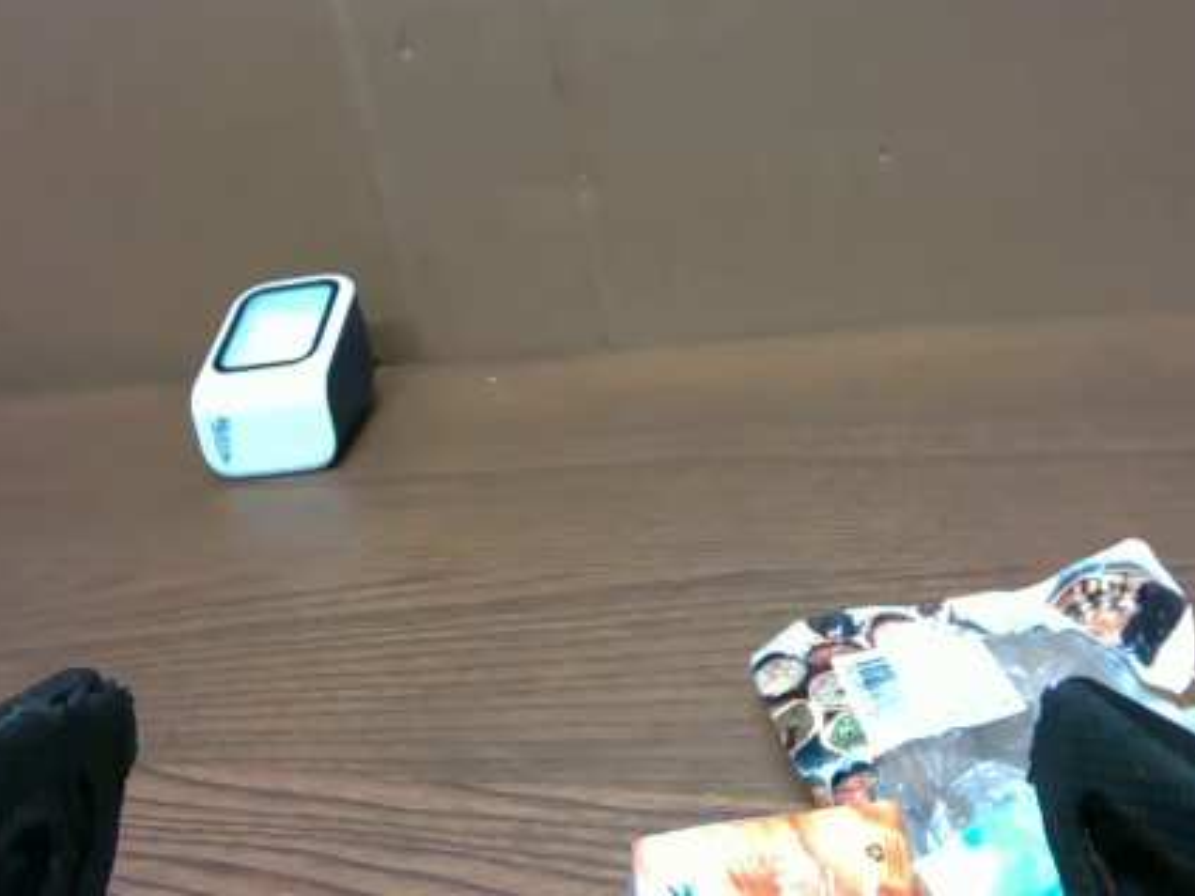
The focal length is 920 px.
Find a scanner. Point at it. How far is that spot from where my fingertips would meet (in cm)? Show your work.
Where the fingertips would meet: at (599, 720), depth ≈ 9.5 cm
Scanner: at (286, 376), depth ≈ 55.6 cm
Ahead = object depth - fingertip depth = 55.6 - 9.5 = 46.1 cm
Right of the fingertips ≈ -19.1 cm
Down from the fingertips ≈ -4.0 cm
Distance = √(ahead² + right² + down²) = √(46.1² + (-19.1)² + (-4.0)²) = 50.1 cm
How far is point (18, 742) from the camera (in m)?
0.076
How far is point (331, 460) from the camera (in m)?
0.570
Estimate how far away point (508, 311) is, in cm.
67.5
